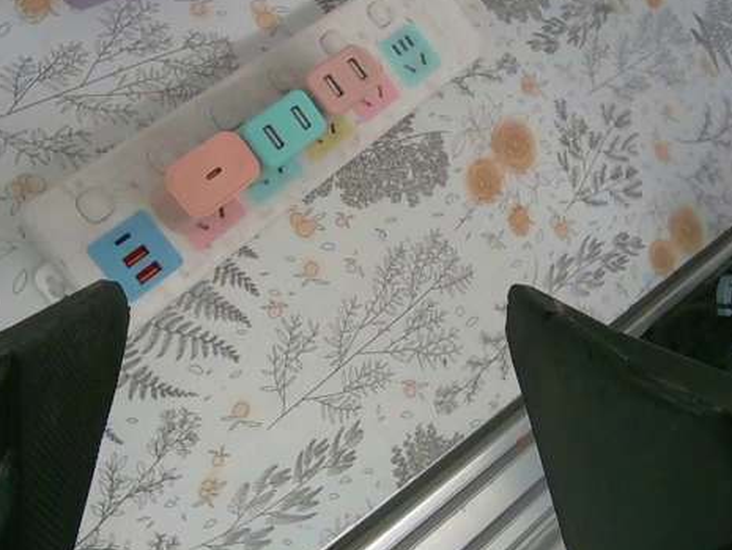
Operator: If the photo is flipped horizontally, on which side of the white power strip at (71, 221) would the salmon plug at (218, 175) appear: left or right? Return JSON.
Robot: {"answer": "left"}
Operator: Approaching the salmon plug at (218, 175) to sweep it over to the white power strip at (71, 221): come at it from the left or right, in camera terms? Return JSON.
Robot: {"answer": "right"}
